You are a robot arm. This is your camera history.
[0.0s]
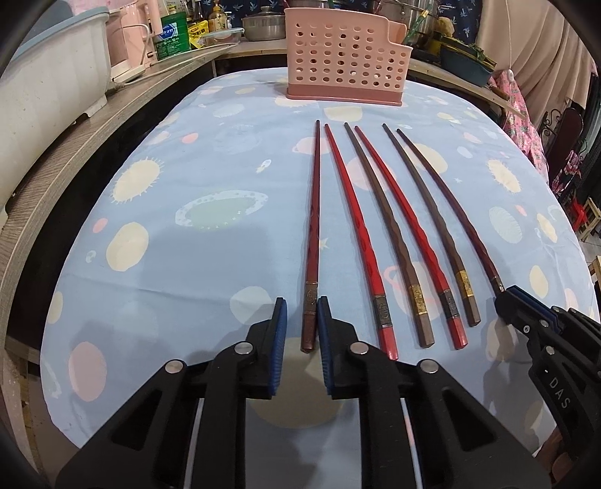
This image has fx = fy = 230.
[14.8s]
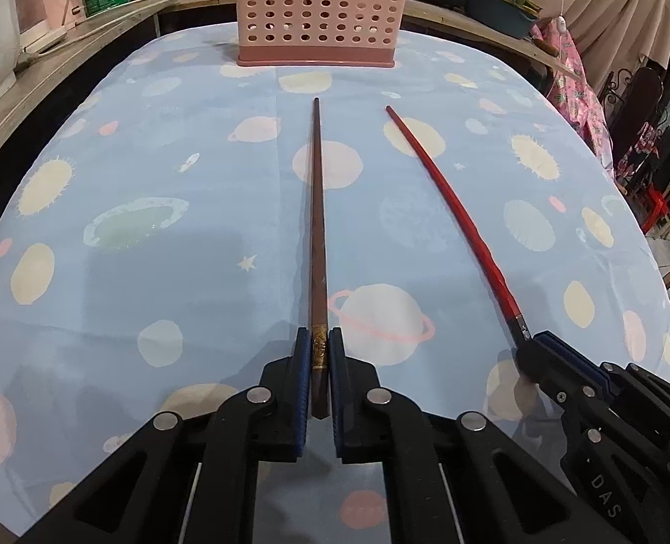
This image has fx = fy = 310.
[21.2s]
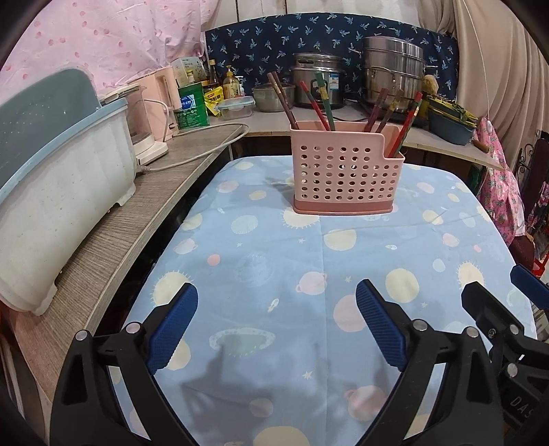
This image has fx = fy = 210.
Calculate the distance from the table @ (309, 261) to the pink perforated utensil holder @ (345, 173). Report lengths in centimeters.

14.1

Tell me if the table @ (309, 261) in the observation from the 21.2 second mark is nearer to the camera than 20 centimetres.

no

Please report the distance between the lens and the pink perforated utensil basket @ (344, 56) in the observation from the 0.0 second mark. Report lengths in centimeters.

23.5

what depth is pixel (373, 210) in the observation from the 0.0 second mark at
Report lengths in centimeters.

16.8

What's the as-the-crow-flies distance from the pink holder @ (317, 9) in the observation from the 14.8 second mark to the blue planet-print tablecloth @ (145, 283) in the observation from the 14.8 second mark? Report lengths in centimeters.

29.7

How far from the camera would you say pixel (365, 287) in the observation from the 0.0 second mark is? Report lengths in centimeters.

13.4

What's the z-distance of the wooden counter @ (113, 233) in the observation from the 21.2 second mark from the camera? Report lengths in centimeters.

26.6

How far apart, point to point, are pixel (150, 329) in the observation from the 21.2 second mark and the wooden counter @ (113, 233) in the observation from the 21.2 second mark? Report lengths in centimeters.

28.9

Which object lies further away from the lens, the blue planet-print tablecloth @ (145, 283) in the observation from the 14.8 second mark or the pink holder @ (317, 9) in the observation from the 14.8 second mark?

pink holder

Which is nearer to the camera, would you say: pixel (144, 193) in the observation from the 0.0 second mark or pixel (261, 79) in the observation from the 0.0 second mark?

pixel (144, 193) in the observation from the 0.0 second mark

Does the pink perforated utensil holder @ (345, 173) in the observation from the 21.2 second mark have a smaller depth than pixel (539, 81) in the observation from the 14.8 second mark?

yes

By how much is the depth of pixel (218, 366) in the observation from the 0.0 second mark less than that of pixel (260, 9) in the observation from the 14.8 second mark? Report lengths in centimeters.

15.0

